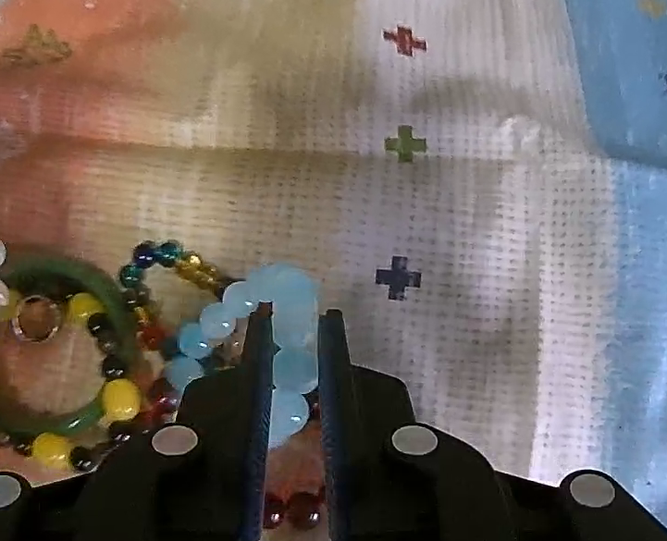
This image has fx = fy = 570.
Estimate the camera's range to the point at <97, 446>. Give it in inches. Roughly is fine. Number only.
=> 7
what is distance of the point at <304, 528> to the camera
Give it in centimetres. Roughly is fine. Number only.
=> 18
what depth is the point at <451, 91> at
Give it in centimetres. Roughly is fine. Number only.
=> 23
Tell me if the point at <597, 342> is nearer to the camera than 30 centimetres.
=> yes
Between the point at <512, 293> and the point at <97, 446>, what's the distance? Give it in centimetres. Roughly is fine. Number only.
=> 16
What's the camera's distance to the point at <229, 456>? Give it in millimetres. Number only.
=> 78
